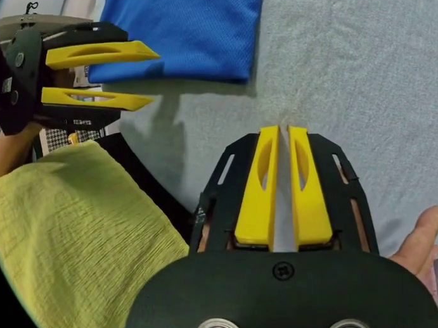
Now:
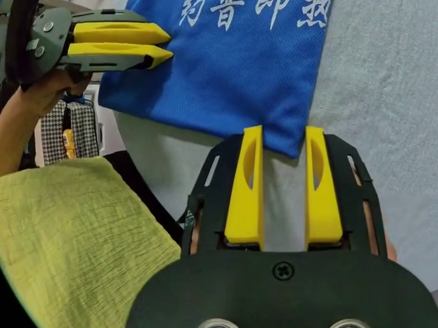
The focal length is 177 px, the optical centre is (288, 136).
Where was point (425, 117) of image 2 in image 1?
[388, 29]
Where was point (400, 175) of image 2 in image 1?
[370, 95]
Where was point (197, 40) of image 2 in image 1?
[160, 1]
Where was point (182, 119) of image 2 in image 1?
[147, 69]
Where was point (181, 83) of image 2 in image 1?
[147, 39]
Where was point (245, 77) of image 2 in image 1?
[196, 19]
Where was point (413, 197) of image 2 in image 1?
[394, 124]
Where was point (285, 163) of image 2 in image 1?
[238, 92]
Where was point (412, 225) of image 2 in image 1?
[400, 162]
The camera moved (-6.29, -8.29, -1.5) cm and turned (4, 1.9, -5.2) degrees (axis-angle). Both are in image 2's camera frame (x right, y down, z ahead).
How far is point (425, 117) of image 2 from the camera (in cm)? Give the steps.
Match in image 1: (388, 29)
Lens distortion: too large to triangulate
Depth ≈ 20.7 cm
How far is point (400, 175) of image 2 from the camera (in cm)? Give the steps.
Match in image 1: (370, 95)
Lens distortion: too large to triangulate
Depth ≈ 22.1 cm
